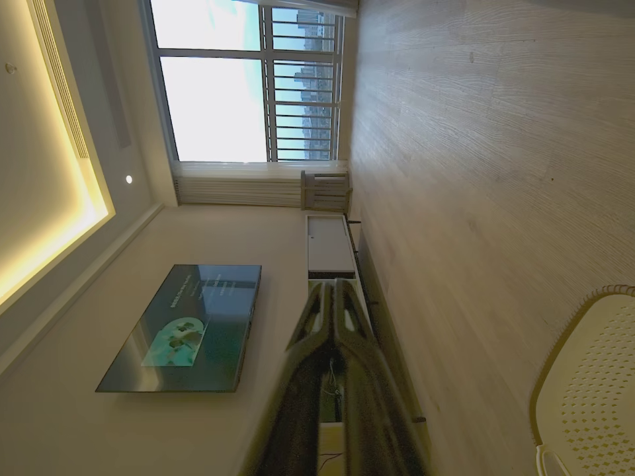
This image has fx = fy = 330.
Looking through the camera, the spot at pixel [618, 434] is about 0.4 meters away.
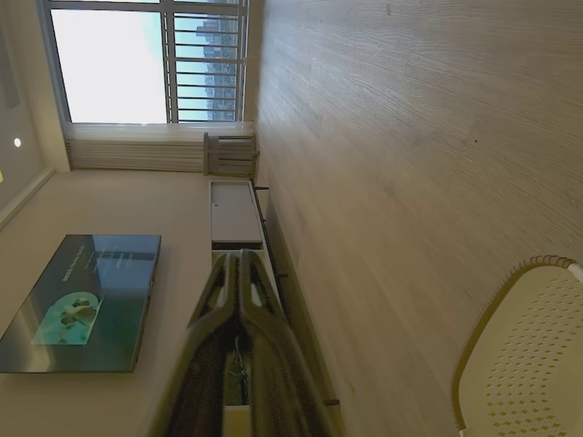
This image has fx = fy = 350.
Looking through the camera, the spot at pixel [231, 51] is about 3.7 meters away.
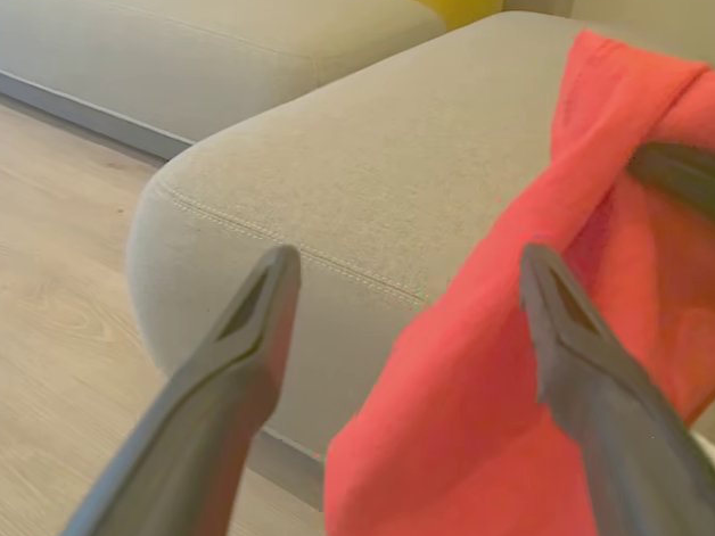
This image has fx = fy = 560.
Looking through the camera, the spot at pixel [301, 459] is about 0.7 meters away.
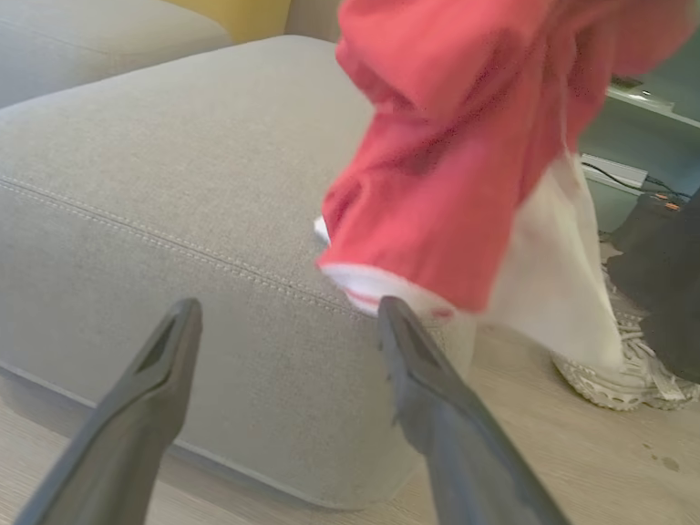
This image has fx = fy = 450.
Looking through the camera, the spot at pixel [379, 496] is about 0.5 meters away.
